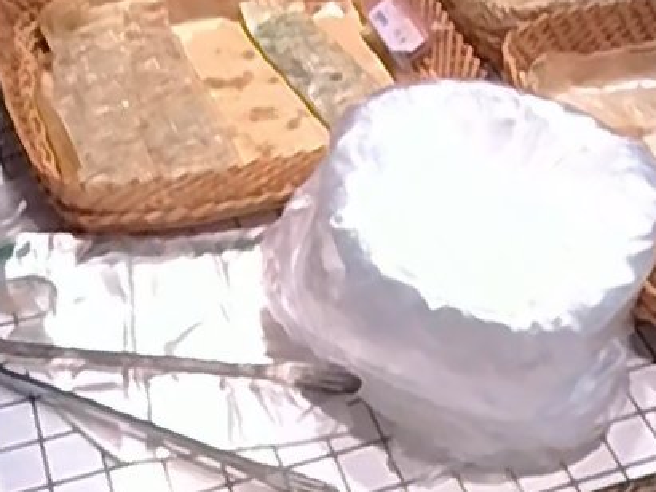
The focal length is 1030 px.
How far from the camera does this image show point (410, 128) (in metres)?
0.683

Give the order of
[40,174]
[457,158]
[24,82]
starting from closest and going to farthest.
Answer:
[457,158] < [40,174] < [24,82]

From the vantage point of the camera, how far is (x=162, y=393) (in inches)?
29.51

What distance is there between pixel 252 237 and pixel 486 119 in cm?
21.9

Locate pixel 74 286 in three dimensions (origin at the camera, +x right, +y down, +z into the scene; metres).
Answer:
(-0.197, 0.032, 0.788)

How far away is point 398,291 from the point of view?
618 mm

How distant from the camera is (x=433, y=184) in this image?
2.143ft

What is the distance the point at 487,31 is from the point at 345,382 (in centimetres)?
33.3

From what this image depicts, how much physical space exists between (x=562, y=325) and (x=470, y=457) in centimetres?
17.5

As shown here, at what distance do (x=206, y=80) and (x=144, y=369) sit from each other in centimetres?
28.6

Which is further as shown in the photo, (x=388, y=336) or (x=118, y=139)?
(x=118, y=139)

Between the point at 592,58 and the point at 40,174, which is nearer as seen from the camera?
the point at 40,174

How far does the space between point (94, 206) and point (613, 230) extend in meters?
0.373

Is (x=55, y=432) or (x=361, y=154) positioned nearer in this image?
(x=361, y=154)

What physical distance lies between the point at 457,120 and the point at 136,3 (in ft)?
1.137

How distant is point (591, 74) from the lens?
34.52 inches

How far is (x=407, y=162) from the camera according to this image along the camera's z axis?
0.661 m

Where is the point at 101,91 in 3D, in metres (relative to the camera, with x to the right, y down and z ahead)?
(-0.191, -0.130, 0.853)

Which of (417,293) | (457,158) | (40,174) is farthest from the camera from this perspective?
(40,174)

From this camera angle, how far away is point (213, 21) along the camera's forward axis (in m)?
0.922

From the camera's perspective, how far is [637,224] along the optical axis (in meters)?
0.644

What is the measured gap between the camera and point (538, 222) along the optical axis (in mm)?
652

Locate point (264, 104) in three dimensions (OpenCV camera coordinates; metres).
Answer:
(-0.057, -0.126, 0.910)
